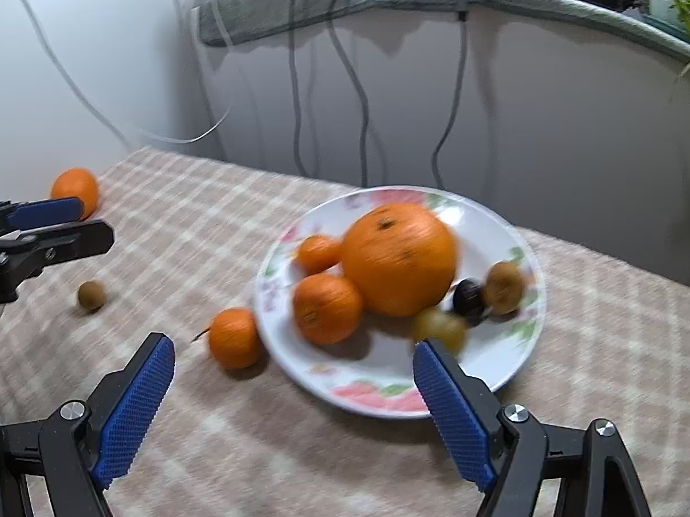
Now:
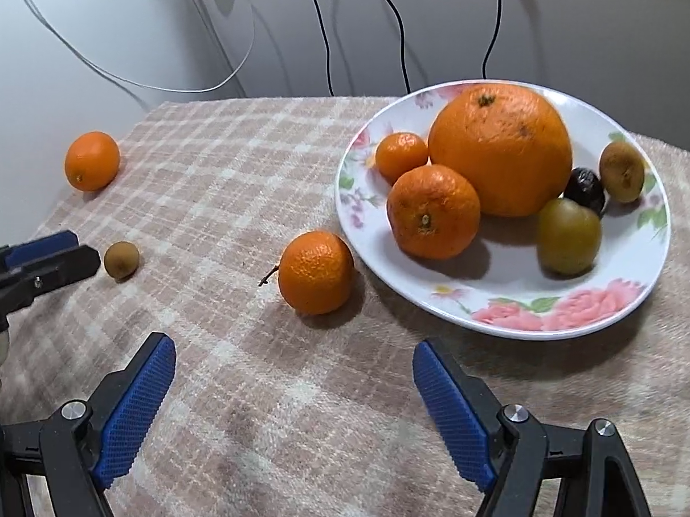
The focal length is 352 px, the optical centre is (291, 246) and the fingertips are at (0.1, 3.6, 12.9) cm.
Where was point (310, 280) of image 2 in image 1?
[227, 345]
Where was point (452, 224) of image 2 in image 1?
[331, 322]
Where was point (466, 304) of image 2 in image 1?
[334, 380]
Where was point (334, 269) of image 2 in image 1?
[246, 339]
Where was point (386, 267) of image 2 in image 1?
[280, 345]
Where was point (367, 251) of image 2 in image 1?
[269, 332]
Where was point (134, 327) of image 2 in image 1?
[96, 354]
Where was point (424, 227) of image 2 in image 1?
[311, 322]
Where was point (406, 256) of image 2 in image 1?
[301, 338]
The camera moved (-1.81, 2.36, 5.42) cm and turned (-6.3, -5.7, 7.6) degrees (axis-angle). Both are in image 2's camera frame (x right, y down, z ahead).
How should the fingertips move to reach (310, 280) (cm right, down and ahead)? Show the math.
In image 1: (227, 345)
Lens distortion: small
With the camera's turn undone = (227, 345) rotated by (6.3, 5.7, -7.6) degrees = (274, 309)
Parallax in x = 274 - 310 = -36 px
Pixels from centre = 274 - 291 = -17 px
Depth = (focal length * move right - pixels from centre * move ahead) / parallax = (352 * (-1.81) - (-17) * 5.42) / (-36) = (-637.12 - (-92.14)) / (-36) = -544.98 / (-36) = 15.1 cm
Right of the camera = (x - centre x) * depth / focal length = (310 - 291) * 15.1 / 352 = 0.8 cm
Down from the camera = (y - centre y) * depth / focal length = (280 - 246) * 15.1 / 352 = 1.5 cm
Offset = (right, down, depth) - fingertips = (0.8, 1.5, 15.1) - (0.1, 3.6, 12.9) = (0.7, -2.1, 2.2) cm
Between the fingers? no
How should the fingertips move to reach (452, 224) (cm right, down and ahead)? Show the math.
In image 1: (331, 322)
Lens distortion: too large to triangulate
Depth: about 12.0 cm
Right of the camera: about 5.9 cm
Down from the camera: about -0.8 cm
Offset = (right, down, depth) - fingertips = (5.9, -0.8, 12.0) - (0.1, 3.6, 12.9) = (5.8, -4.4, -0.9) cm
Between the fingers? no
